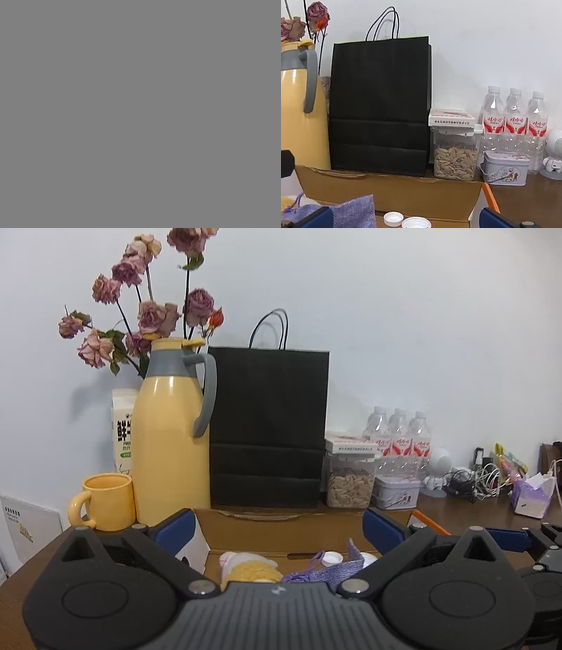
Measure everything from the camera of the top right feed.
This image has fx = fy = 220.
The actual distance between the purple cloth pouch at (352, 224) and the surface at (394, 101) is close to 35.2cm.
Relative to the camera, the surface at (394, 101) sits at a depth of 51.6cm.
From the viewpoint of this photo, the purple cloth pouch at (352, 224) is 19.1cm away.
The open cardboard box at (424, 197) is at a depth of 31.8cm.
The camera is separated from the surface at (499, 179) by 47.3cm.
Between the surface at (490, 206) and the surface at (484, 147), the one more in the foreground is the surface at (490, 206).
